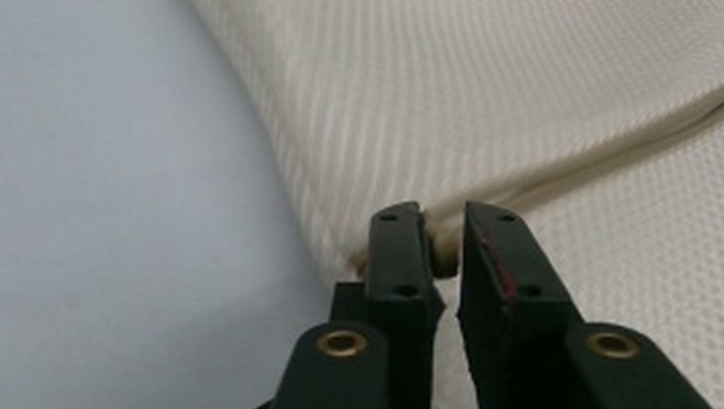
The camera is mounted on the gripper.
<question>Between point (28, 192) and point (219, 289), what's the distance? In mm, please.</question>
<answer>about 54 mm</answer>
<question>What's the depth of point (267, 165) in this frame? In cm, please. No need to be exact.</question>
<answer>about 17 cm</answer>
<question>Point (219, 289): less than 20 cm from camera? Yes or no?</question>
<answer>yes</answer>
